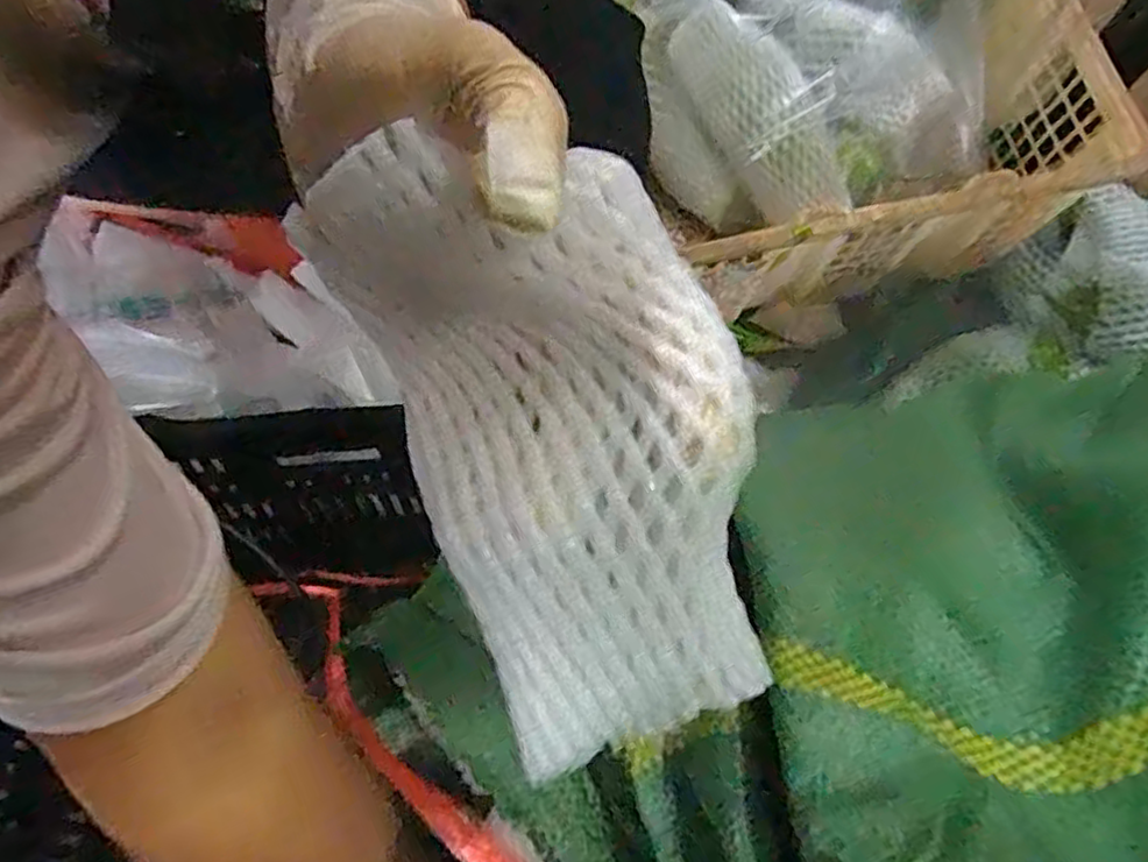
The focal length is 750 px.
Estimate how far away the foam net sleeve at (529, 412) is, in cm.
18.6
